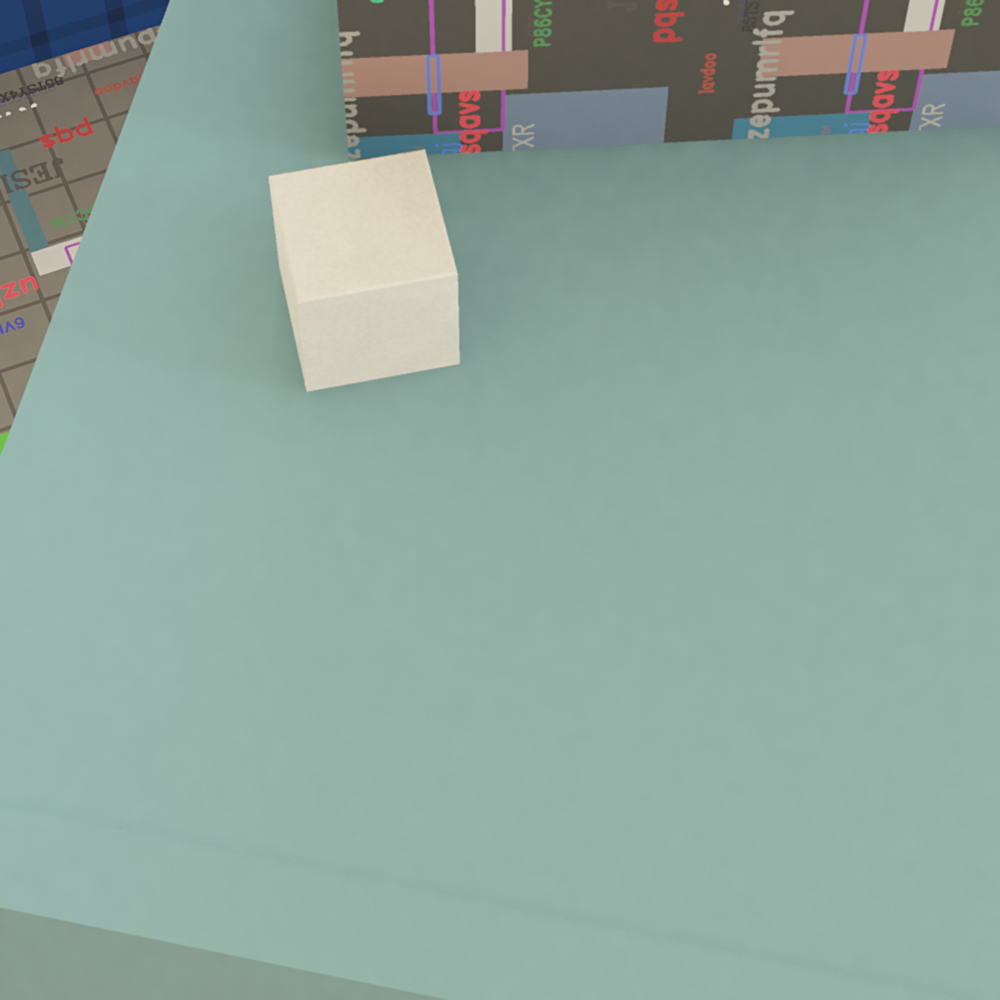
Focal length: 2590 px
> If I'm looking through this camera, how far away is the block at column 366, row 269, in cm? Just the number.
39.7
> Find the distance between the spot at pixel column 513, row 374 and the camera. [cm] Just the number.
41.7
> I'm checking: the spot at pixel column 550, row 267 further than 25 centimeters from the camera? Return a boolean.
True
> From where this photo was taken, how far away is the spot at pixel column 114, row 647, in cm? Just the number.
39.1
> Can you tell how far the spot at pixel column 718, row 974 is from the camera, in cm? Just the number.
36.4
